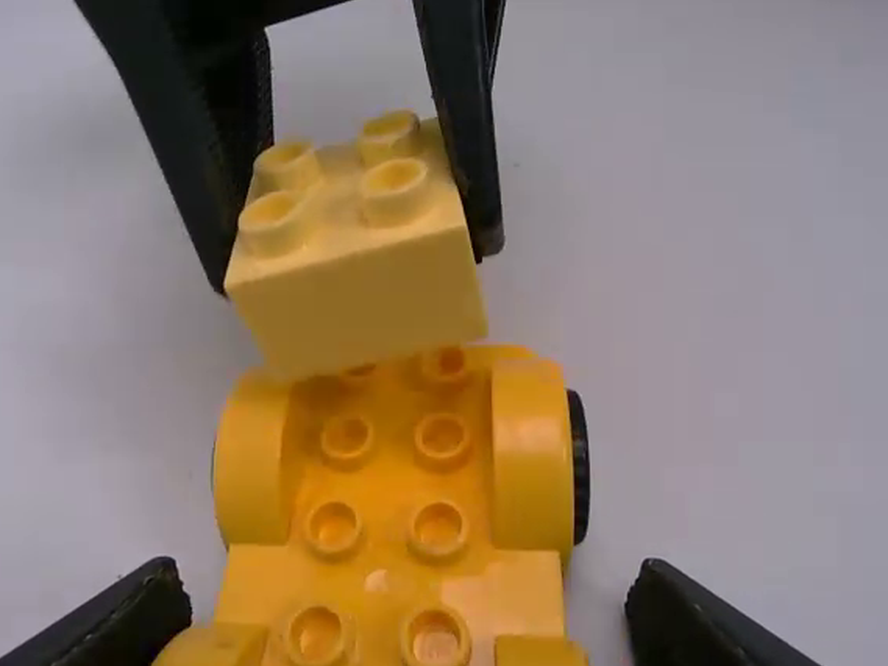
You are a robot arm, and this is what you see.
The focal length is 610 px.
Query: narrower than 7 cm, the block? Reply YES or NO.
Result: YES
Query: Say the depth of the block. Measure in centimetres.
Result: 8.2 cm
